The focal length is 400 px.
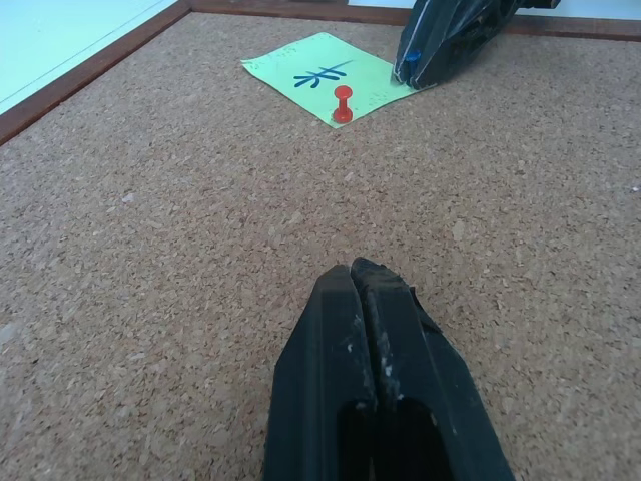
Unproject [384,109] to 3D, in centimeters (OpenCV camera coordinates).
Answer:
(2.6, -5.4, 15.9)

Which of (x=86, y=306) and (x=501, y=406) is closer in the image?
(x=501, y=406)

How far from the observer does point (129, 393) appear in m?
0.091

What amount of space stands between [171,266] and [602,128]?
156 millimetres

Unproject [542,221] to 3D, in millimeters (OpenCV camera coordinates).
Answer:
(66, -6, 114)

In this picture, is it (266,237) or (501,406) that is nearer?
(501,406)

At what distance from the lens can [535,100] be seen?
15.4 centimetres

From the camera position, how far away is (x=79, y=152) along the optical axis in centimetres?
15.6

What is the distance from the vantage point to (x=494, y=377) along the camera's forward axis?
87 millimetres

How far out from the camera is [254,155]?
0.477ft

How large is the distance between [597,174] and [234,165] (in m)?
0.122

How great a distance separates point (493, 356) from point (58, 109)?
0.669 ft

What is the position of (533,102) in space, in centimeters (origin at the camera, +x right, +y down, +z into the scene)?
(8.5, -5.6, 15.4)

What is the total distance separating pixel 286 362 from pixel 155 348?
0.046 m

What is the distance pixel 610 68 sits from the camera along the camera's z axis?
0.166 m

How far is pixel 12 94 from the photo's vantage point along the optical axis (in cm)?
21.6

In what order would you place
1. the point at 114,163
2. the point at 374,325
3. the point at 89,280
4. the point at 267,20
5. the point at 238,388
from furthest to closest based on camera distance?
the point at 267,20
the point at 114,163
the point at 89,280
the point at 238,388
the point at 374,325

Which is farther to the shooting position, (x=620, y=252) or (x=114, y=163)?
(x=114, y=163)

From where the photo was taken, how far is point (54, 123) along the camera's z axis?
172 mm

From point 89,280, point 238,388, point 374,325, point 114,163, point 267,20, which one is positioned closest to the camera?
point 374,325

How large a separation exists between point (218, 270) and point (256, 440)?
0.156 ft

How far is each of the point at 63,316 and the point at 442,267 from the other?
0.341ft

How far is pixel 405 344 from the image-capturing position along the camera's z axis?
2.57 inches
